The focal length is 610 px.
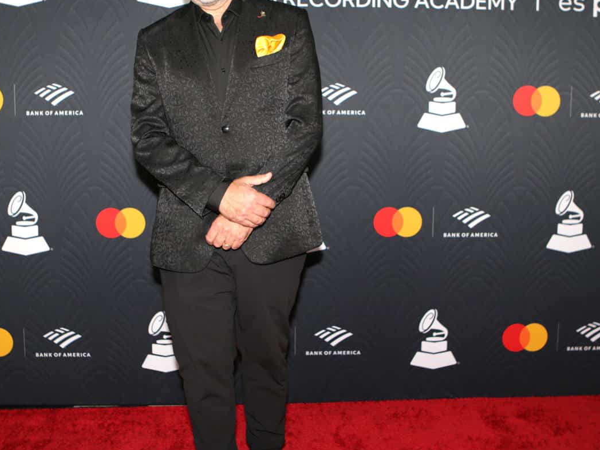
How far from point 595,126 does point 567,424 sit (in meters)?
1.26

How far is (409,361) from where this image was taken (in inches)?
108

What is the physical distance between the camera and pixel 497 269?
270 cm

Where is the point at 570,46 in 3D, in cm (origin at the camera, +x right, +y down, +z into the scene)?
(115, -76, 257)

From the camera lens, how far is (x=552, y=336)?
2.76 metres

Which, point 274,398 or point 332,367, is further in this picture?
point 332,367

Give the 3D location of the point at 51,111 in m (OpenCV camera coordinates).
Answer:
(-1.04, -0.48, 2.52)

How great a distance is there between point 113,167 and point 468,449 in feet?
5.94

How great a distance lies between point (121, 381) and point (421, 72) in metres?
1.87

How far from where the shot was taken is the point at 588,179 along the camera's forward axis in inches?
105

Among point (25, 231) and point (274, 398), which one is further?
point (25, 231)

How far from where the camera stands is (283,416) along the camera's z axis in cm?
209

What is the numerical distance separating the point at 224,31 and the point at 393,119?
3.21 feet

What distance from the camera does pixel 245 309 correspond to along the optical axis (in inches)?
75.5

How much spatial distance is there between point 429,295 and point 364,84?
3.16 ft

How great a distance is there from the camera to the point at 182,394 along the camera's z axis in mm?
2699

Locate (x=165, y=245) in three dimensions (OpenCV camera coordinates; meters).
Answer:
(-0.41, 0.06, 1.85)

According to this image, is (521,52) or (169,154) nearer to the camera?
(169,154)

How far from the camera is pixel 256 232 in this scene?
1.84 m

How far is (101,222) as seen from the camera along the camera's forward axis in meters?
2.59

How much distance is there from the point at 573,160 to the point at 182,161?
1.76 meters
